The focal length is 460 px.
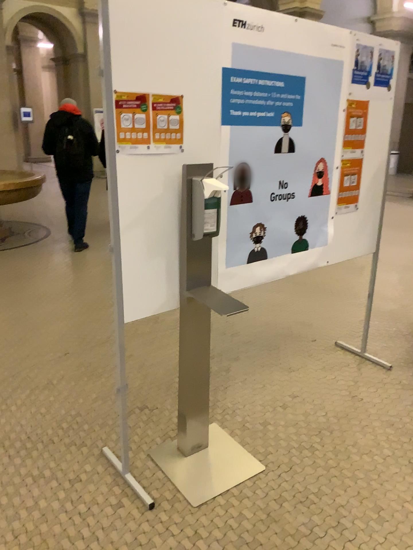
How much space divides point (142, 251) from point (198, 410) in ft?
2.68

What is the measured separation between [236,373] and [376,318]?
1479 millimetres

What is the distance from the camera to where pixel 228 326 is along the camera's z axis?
11.5 feet

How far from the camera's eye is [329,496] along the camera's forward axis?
6.31 ft

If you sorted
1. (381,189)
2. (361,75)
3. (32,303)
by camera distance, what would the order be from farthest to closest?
1. (32,303)
2. (381,189)
3. (361,75)

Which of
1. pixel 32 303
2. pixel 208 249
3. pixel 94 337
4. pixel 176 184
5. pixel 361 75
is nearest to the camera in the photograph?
pixel 176 184

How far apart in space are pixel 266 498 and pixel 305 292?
98.7 inches

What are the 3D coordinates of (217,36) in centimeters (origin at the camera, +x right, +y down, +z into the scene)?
(4, -90, 176)

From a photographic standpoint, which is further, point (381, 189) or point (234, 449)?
point (381, 189)

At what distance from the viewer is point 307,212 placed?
7.77 ft

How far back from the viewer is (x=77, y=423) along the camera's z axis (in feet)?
7.70

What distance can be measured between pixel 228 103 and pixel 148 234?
24.9 inches

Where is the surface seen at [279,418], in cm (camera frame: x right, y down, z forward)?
(39, 80, 242)

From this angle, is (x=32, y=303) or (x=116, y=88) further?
(x=32, y=303)

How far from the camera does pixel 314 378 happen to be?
9.23 feet

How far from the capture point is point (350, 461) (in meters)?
2.12

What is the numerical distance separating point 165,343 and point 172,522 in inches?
60.4

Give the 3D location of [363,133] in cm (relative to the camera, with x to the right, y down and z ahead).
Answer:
(88, -75, 253)

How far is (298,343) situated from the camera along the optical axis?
3.25 meters

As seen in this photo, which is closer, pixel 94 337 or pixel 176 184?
pixel 176 184

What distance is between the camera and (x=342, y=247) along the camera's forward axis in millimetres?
2668

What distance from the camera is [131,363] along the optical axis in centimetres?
296

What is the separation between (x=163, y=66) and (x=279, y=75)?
0.62m
